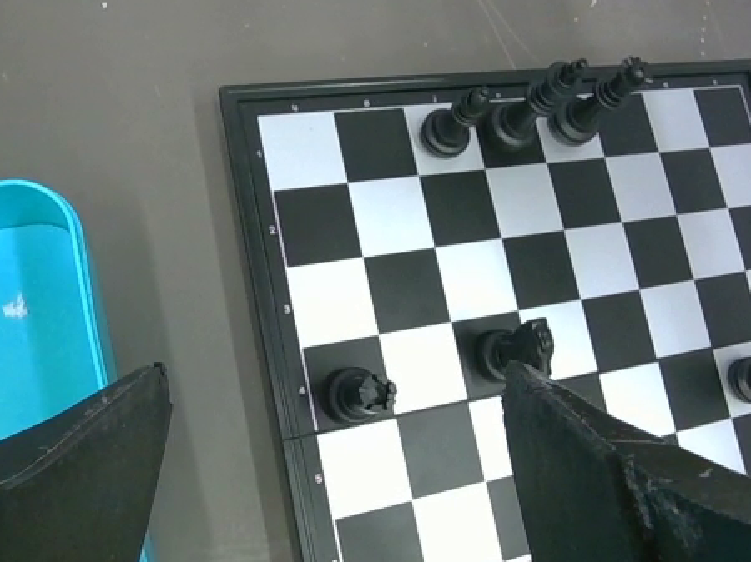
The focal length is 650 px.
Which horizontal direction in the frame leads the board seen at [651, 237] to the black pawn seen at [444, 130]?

left

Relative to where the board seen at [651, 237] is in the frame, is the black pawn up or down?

up

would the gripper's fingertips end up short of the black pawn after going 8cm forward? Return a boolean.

true

